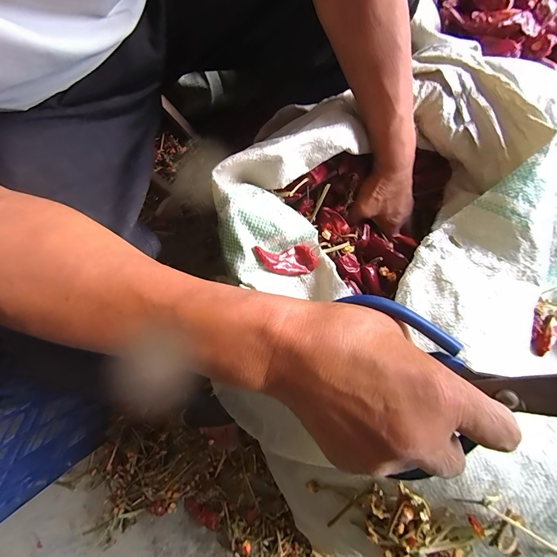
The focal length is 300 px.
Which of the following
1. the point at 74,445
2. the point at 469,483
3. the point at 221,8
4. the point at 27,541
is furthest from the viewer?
the point at 27,541

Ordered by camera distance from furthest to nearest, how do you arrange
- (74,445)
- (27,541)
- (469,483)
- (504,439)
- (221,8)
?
(27,541) > (74,445) > (221,8) > (469,483) > (504,439)

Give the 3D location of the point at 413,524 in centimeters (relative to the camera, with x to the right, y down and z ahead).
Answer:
(13.5, 24.5, 31.7)

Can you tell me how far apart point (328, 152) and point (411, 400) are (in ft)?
0.891

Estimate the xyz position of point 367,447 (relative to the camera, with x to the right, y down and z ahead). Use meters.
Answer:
(0.044, 0.085, 0.157)

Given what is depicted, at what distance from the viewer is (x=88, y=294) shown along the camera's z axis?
0.549ft

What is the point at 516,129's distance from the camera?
0.346 metres

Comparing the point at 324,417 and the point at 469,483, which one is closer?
the point at 324,417

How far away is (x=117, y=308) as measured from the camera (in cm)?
16.9

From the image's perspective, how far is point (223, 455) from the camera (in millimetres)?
639

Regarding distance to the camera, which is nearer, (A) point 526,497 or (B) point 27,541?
(A) point 526,497

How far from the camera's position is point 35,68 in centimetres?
20.1

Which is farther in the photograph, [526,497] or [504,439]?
[526,497]

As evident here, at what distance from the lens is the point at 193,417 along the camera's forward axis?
627 millimetres

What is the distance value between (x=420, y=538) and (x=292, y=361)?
0.284m

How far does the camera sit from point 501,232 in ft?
1.041

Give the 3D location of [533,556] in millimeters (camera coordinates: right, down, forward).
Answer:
(235, 256, 299)

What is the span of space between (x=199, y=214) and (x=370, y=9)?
1.823 ft

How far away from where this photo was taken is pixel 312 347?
0.164 meters

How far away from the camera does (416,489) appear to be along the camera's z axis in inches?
11.90

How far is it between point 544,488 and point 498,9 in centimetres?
56.6

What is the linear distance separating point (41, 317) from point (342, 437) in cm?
18.2

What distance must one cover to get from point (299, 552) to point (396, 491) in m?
0.462
